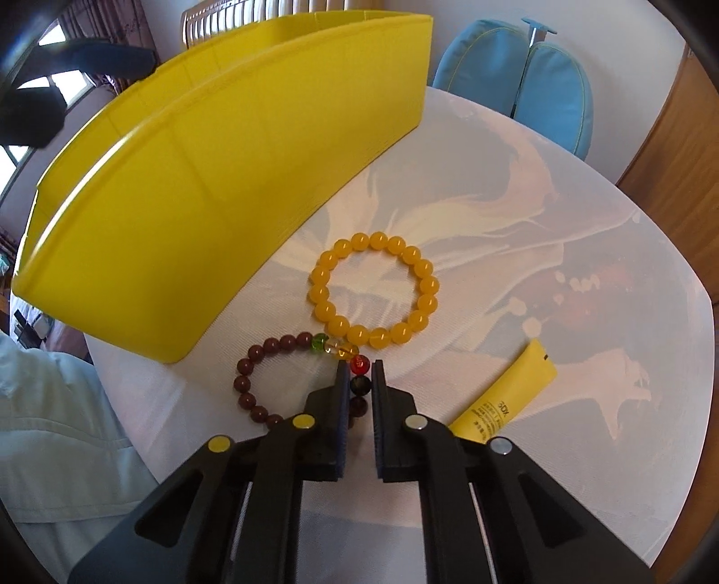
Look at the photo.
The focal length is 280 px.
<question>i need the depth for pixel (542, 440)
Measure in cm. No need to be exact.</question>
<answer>12 cm.</answer>
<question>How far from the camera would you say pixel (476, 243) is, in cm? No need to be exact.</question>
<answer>17 cm.</answer>
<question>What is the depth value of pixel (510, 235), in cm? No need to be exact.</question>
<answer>18 cm.</answer>
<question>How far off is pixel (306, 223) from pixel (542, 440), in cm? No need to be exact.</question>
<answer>21 cm.</answer>
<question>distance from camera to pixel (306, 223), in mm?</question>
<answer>184 mm.</answer>
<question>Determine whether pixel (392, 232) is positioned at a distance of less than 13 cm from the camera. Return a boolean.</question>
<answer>False</answer>
